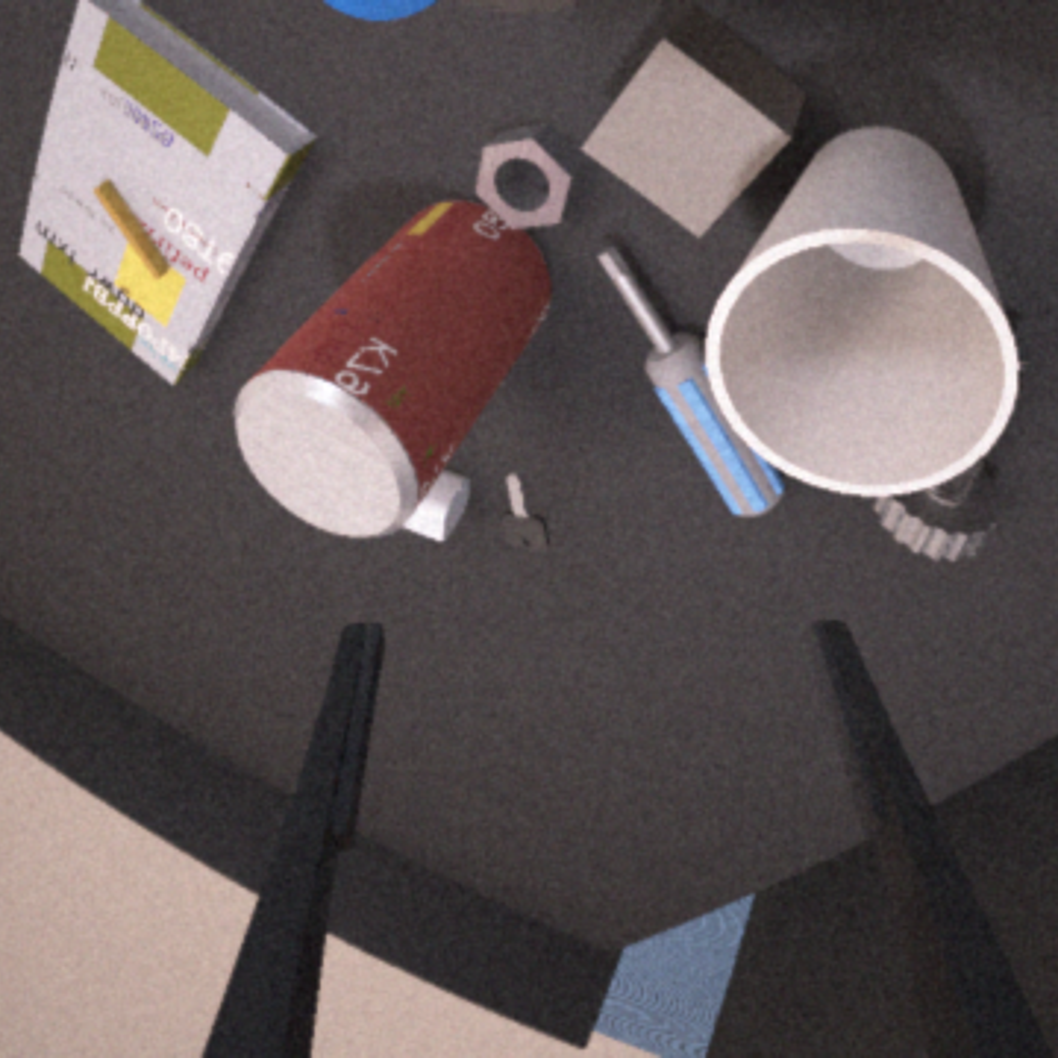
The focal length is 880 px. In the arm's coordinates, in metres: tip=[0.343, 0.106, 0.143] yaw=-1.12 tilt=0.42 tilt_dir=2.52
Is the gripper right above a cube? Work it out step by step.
Cube: pixel (697, 121)
Going straight down, the gripper lands at: (742, 273)
Offset right in the image ≈ -0.024 m
Offset up in the image ≈ 0.012 m
Image right, in the arm's axes = (cos(yaw), sin(yaw)) = (cos(-1.12), sin(-1.12)) = (0.436, -0.900)
Image up, in the arm's axes = (-sin(yaw), cos(yaw)) = (0.900, 0.436)
Move = offset right × image right + offset up × image up = -0.024 × (0.436, -0.900) + 0.012 × (0.900, 0.436) = (0.000, 0.027) m
New position = tip + move = (0.343, 0.106) + (0.000, 0.027) = (0.343, 0.133) m
Length of the move = √(0.000² + 0.027²) = 0.027 m
Lined up (within 0.02 m)? 0.027 ≥ 0.02, so no
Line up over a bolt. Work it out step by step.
Bolt: pixel (950, 504)
Going straight down, the gripper lands at: (742, 273)
Offset right in the image ≈ 0.083 m
Offset up in the image ≈ -0.108 m
Image right, in the arm's axes = (cos(yaw), sin(yaw)) = (cos(-1.12), sin(-1.12)) = (0.436, -0.900)
Image up, in the arm's axes = (-sin(yaw), cos(yaw)) = (0.900, 0.436)
Move = offset right × image right + offset up × image up = 0.083 × (0.436, -0.900) + (-0.108) × (0.900, 0.436) = (-0.061, -0.122) m
New position = tip + move = (0.343, 0.106) + (-0.061, -0.122) = (0.282, -0.016) m
Length of the move = √((-0.061)² + (-0.122)²) = 0.136 m
Lined up before moving (within 0.02 m)? 0.136 ≥ 0.02, so no
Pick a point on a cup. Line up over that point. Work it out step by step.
Cup: pixel (865, 324)
Going straight down, the gripper lands at: (742, 273)
Offset right in the image ≈ 0.034 m
Offset up in the image ≈ -0.044 m
Image right, in the arm's axes = (cos(yaw), sin(yaw)) = (cos(-1.12), sin(-1.12)) = (0.436, -0.900)
Image up, in the arm's axes = (-sin(yaw), cos(yaw)) = (0.900, 0.436)
Move = offset right × image right + offset up × image up = 0.034 × (0.436, -0.900) + (-0.044) × (0.900, 0.436) = (-0.025, -0.050) m
New position = tip + move = (0.343, 0.106) + (-0.025, -0.050) = (0.318, 0.056) m
Length of the move = √((-0.025)² + (-0.050)²) = 0.056 m
Lined up before moving (within 0.02 m)? 0.056 ≥ 0.02, so no
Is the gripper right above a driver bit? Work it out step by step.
Driver bit: pixel (130, 227)
Going straight down, the gripper lands at: (742, 273)
Offset right in the image ≈ -0.273 m
Offset up in the image ≈ -0.068 m, after correcting for the viewing angle (in raw pixels, the point is above the landing spot)
Image right, in the arm's axes = (cos(yaw), sin(yaw)) = (cos(-1.12), sin(-1.12)) = (0.436, -0.900)
Image up, in the arm's axes = (-sin(yaw), cos(yaw)) = (0.900, 0.436)
Move = offset right × image right + offset up × image up = -0.273 × (0.436, -0.900) + (-0.068) × (0.900, 0.436) = (-0.180, 0.216) m
New position = tip + move = (0.343, 0.106) + (-0.180, 0.216) = (0.163, 0.322) m
Length of the move = √((-0.180)² + 0.216²) = 0.281 m
Lined up (within 0.02 m)? 0.281 ≥ 0.02, so no
